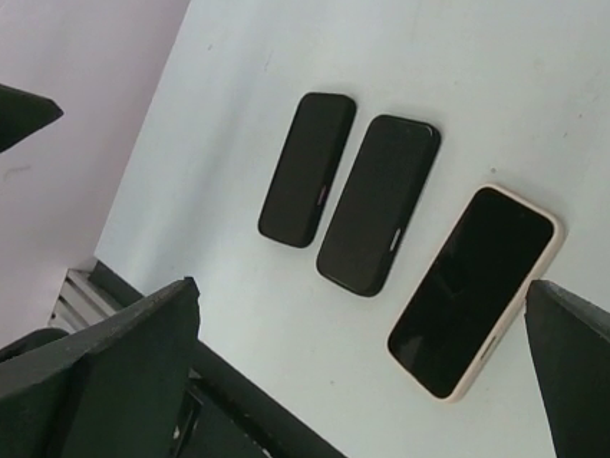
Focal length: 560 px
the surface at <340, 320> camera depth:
47.6cm.
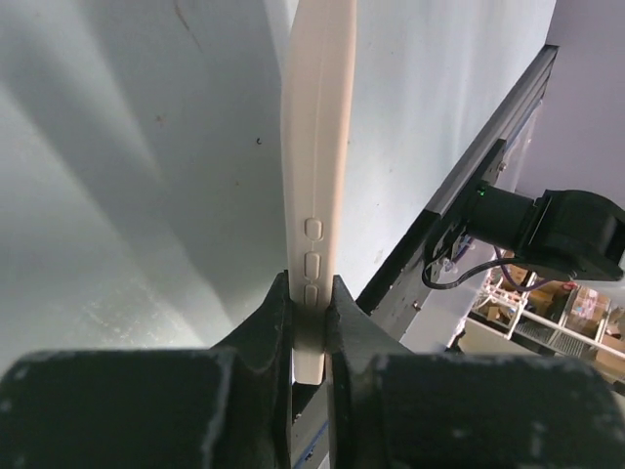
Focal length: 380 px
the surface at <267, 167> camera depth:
15.7cm.
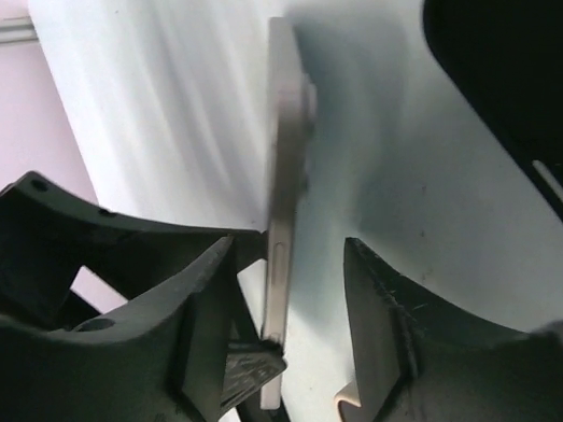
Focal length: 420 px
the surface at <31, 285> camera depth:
17.8cm.
